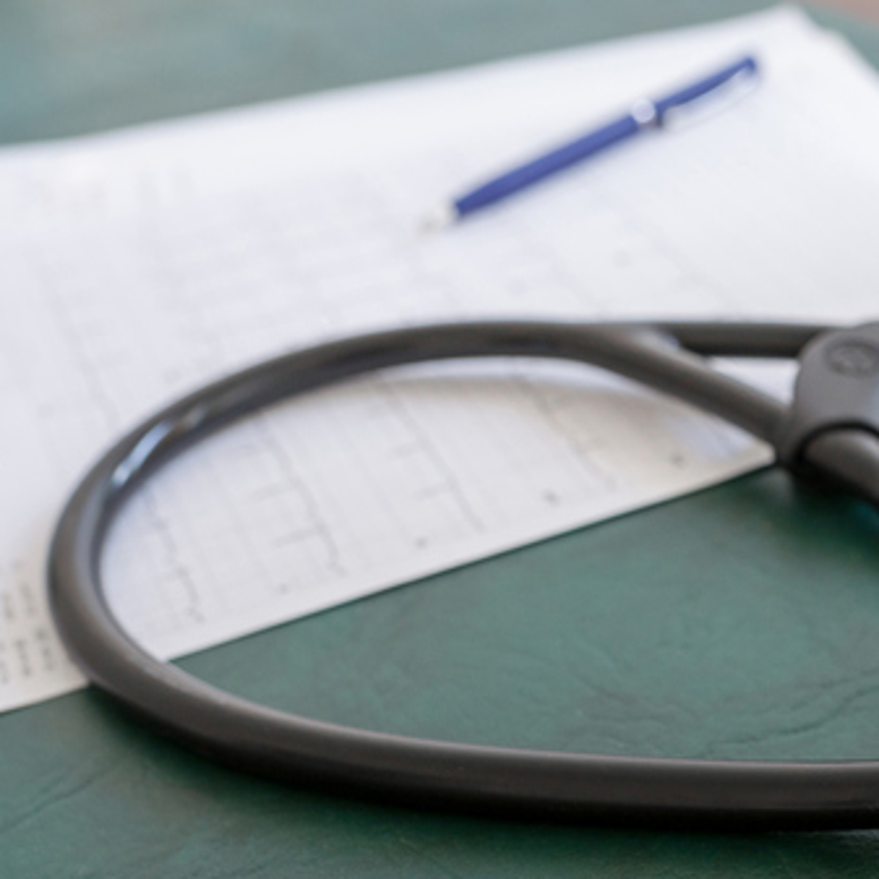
What's the camera depth reading for the black rubber tubing?
(A) 49.8 centimetres
(B) 24.0 centimetres
(A) 49.8 centimetres
What's the camera depth reading for the point at x=682, y=103?
(A) 76.4 centimetres
(B) 46.6 centimetres
(A) 76.4 centimetres
What's the camera depth reading for the blue pen?
(A) 74.6 centimetres
(B) 136.7 centimetres
(C) 250.6 centimetres
(D) 459.3 centimetres
(A) 74.6 centimetres
What's the camera depth reading for the point at x=3, y=812?
(A) 17.9 centimetres
(B) 87.5 centimetres
(C) 51.6 centimetres
(D) 30.4 centimetres
(C) 51.6 centimetres
What's the camera depth reading for the point at x=340, y=58?
(A) 84.3 centimetres
(B) 175.8 centimetres
(C) 366.7 centimetres
(D) 40.4 centimetres
(A) 84.3 centimetres
What's the camera depth reading for the point at x=395, y=249?
(A) 113.6 centimetres
(B) 70.6 centimetres
(B) 70.6 centimetres
The blue pen @ x=590, y=142 to the black rubber tubing @ x=465, y=762, how far?
(A) 122.1 centimetres
(B) 29.7 centimetres
(C) 14.6 centimetres
(D) 60.2 centimetres
(B) 29.7 centimetres
